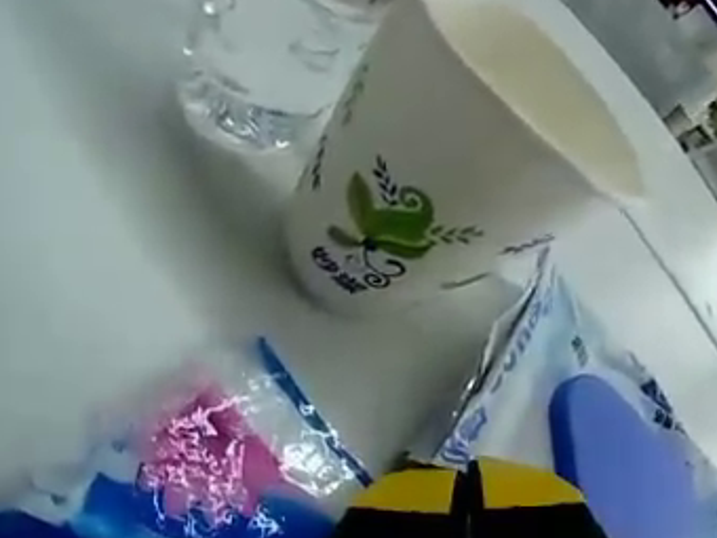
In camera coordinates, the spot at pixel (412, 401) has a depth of 127 mm.
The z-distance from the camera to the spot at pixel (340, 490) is 104 mm.
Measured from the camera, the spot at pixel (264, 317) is 118 mm away.
